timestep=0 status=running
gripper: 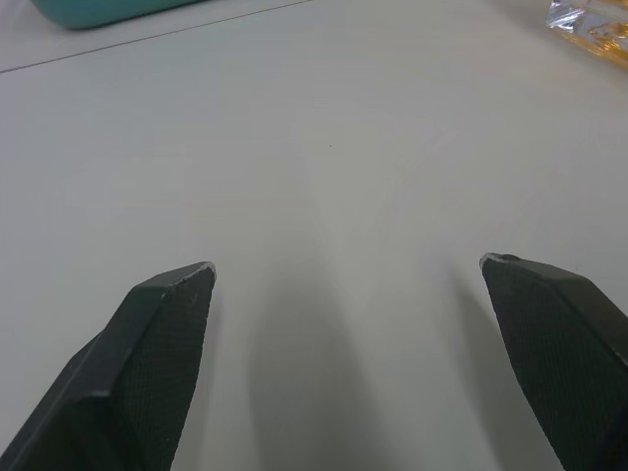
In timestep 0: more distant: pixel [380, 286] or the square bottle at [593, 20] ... the square bottle at [593, 20]
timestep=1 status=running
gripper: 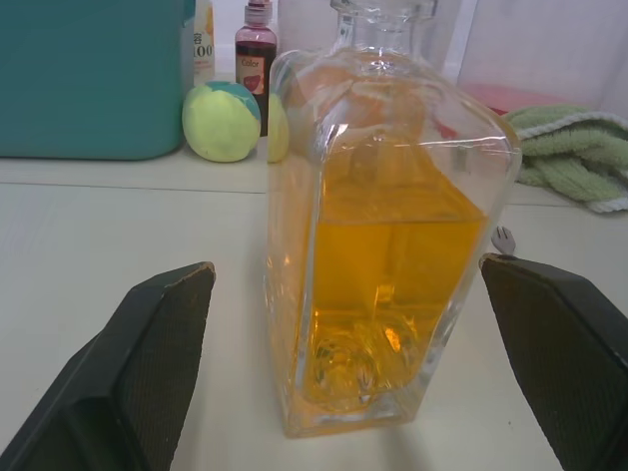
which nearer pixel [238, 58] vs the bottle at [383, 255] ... the bottle at [383, 255]
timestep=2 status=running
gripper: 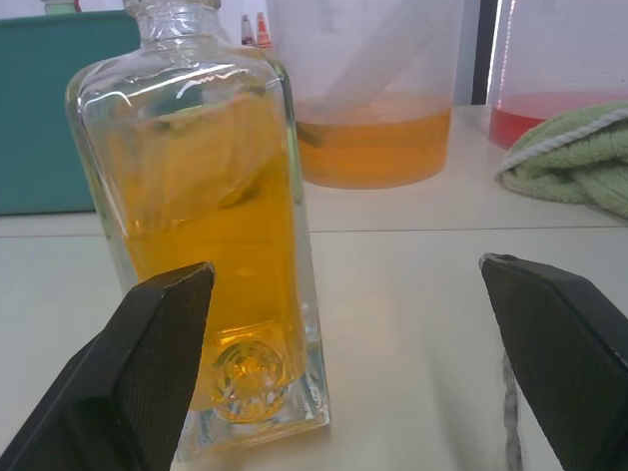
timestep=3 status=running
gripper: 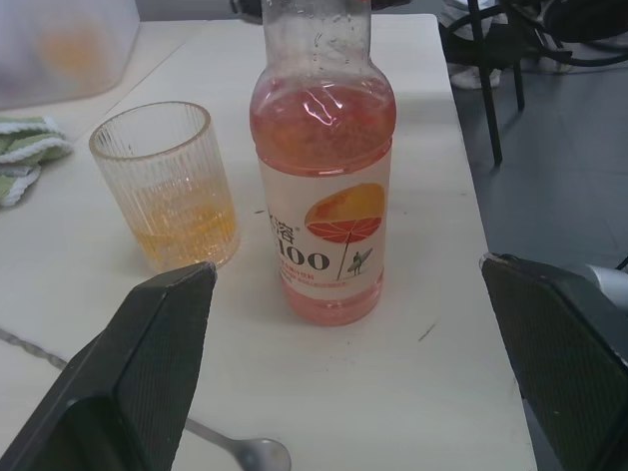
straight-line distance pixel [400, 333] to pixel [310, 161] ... 12 centimetres
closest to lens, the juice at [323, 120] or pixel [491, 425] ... the juice at [323, 120]
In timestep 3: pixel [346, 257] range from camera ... 19 centimetres
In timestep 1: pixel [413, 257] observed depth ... 11 centimetres
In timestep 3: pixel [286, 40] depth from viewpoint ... 15 centimetres
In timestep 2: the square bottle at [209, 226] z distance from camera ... 11 centimetres
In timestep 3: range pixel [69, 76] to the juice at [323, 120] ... 43 centimetres
